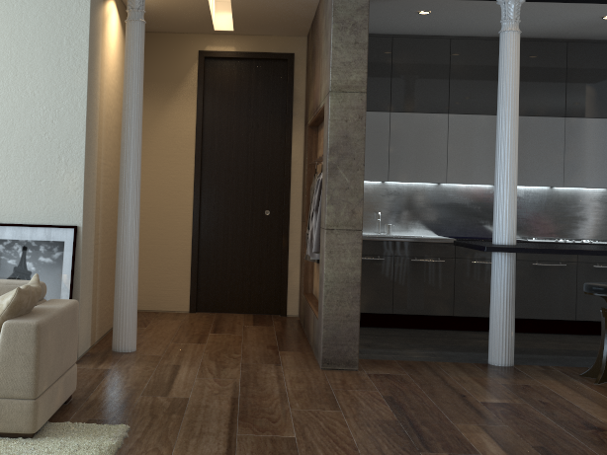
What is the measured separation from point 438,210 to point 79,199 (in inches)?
176

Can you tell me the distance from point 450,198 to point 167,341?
371 cm

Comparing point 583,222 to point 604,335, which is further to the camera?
point 583,222

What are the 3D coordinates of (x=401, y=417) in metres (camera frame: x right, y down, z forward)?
(0.56, 1.08, 5.13)

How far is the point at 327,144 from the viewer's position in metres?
6.45

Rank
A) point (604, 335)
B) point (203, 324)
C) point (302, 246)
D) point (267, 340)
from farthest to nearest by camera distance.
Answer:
point (302, 246) → point (203, 324) → point (267, 340) → point (604, 335)

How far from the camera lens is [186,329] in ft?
26.7

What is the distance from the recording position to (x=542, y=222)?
9.65 metres

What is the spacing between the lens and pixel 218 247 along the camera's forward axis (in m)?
9.41

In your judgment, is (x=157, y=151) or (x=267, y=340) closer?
(x=267, y=340)

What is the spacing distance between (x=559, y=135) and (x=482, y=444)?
17.6 feet

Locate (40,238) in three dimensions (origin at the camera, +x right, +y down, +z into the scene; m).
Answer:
(-1.93, 0.08, 6.29)

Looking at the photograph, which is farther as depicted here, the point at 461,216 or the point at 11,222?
the point at 461,216

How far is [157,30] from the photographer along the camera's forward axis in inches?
358

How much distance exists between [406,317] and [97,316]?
3.19 meters

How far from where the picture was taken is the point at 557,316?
888 cm

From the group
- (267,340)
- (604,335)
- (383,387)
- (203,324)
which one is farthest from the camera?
(203,324)

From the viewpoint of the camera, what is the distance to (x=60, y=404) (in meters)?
4.71

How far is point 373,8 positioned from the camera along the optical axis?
313 inches

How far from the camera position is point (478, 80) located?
919 cm

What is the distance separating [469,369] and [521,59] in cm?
386

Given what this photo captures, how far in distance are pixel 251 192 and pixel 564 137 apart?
329 centimetres

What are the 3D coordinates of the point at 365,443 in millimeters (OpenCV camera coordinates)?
(306, 1090, 4520)
